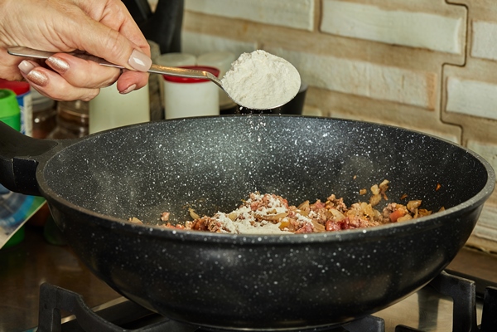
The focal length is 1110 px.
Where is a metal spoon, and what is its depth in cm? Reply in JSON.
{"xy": [156, 71], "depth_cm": 66.5}
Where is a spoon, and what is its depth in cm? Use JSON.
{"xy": [196, 74], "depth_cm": 68.0}
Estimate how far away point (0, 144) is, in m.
0.63
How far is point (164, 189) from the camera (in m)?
0.70
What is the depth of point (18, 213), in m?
0.74
